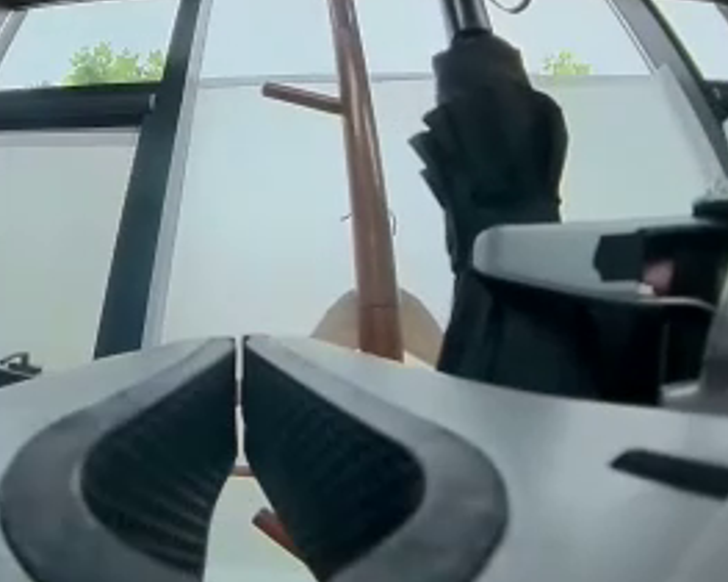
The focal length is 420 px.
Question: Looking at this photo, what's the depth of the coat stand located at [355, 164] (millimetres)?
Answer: Roughly 364mm from the viewpoint.

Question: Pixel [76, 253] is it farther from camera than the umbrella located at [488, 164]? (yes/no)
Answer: Yes

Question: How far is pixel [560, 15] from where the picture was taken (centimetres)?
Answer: The depth is 132.9cm.

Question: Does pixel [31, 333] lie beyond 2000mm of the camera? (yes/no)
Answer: No

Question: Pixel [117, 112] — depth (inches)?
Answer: It's roughly 35.8in from the lens.

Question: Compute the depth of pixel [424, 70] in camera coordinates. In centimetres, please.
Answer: 117.2cm.

